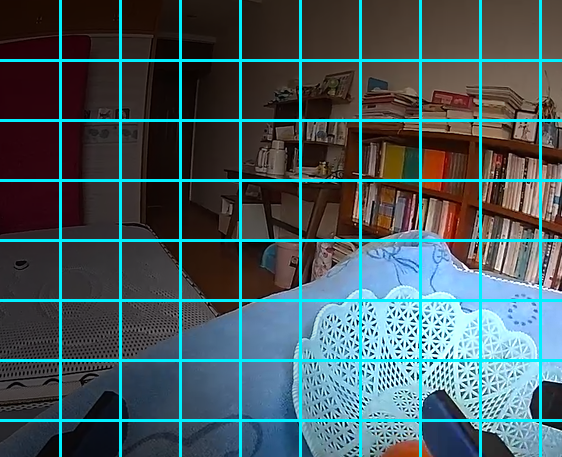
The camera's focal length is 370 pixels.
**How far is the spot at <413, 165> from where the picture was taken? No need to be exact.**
approx. 6 feet

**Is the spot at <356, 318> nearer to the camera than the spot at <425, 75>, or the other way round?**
the spot at <356, 318>

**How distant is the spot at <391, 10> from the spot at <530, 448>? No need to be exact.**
approx. 8 feet

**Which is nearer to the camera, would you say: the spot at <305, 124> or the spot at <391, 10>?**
the spot at <391, 10>

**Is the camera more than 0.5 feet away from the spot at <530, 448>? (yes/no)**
yes

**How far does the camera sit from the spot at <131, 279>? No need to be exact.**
approx. 5 feet

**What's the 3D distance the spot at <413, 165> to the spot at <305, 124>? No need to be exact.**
approx. 3 feet

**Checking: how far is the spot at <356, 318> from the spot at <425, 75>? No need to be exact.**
approx. 6 feet

